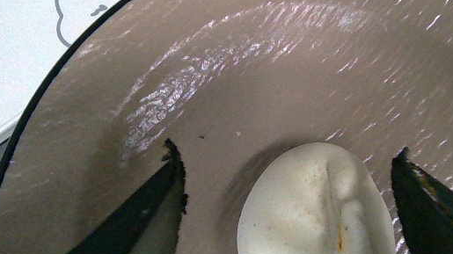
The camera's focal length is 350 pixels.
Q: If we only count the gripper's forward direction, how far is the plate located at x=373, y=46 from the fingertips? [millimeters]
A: about 62 millimeters
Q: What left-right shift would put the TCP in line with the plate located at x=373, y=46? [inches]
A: right by 1.7 inches
